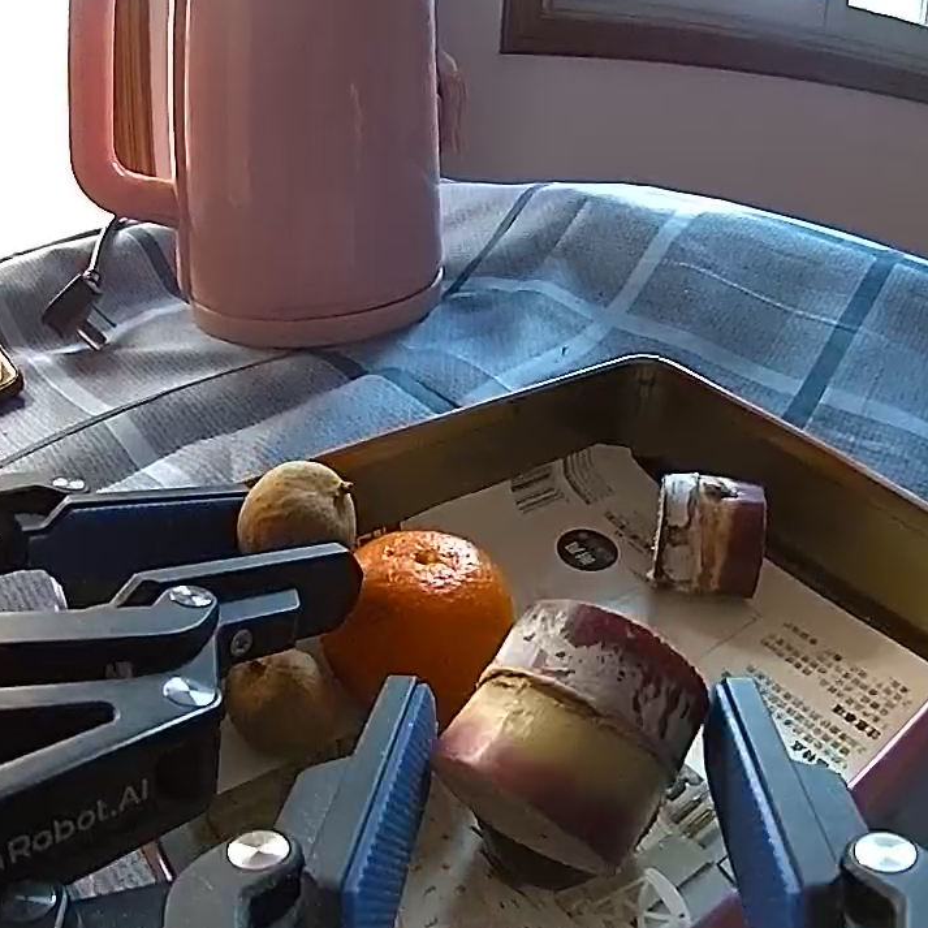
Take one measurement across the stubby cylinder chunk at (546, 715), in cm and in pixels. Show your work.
True size ≈ 3.1 cm
Opposite edges: (483, 674), (664, 792)
Apparent size = √((664 - 483)² + (792 - 674)²) = 216 px
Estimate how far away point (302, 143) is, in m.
0.324
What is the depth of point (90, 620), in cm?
9.9
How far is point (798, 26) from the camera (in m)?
1.186
